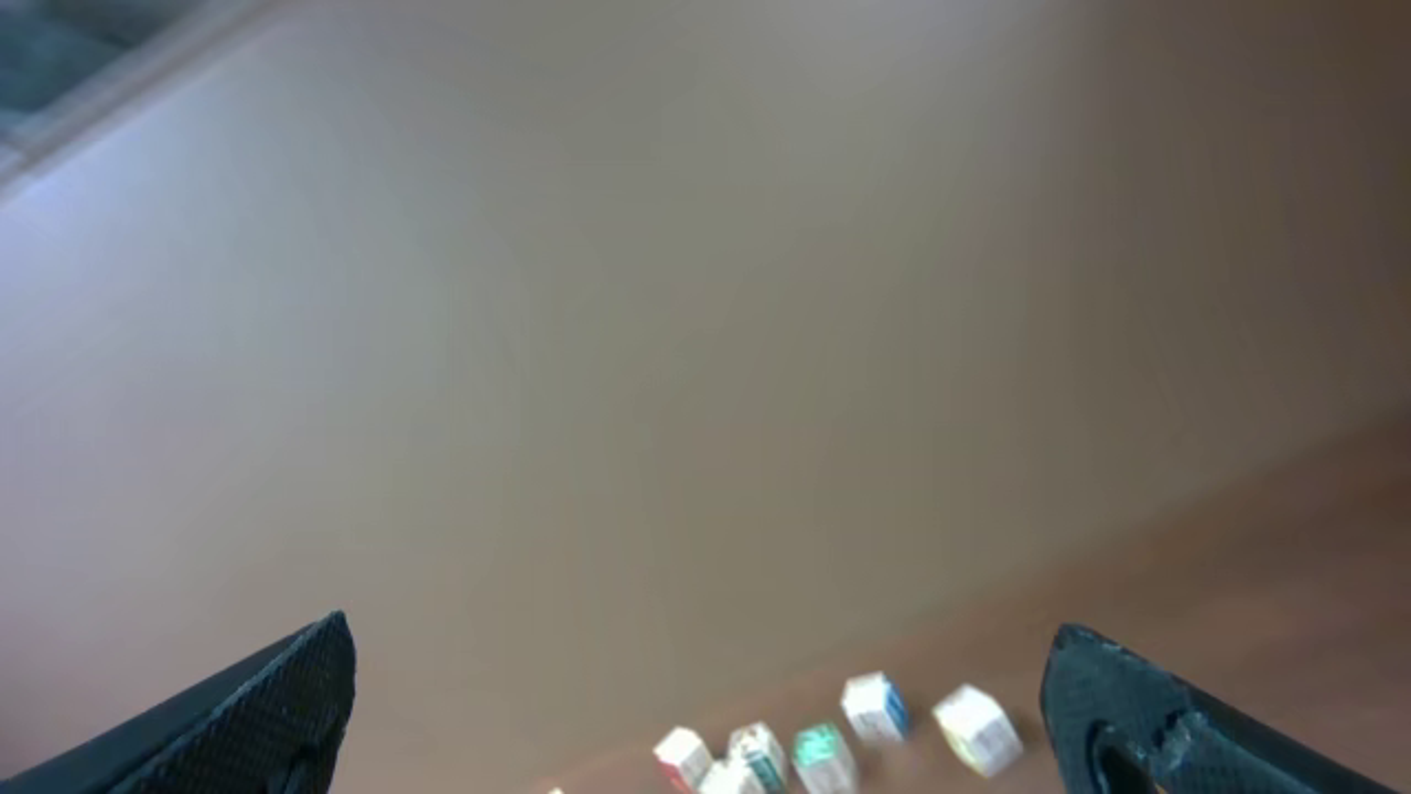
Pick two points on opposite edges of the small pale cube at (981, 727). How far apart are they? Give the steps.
Physical size ≈ 3.8 cm
Opposite edges: (953, 749), (1002, 712)
Size in the image = √((1002 - 953)² + (749 - 712)²) = 61 px
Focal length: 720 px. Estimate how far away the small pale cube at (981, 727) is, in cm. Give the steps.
Depth = focal length × physical size / size in the image = 720 × 3.8 / 61 = 44.9 cm
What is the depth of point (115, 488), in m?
0.72
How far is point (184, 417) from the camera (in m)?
0.70
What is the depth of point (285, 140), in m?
0.64
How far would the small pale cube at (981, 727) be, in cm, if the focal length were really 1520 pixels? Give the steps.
Depth = focal length × physical size / size in the image = 1520 × 3.8 / 61 = 94.7 cm
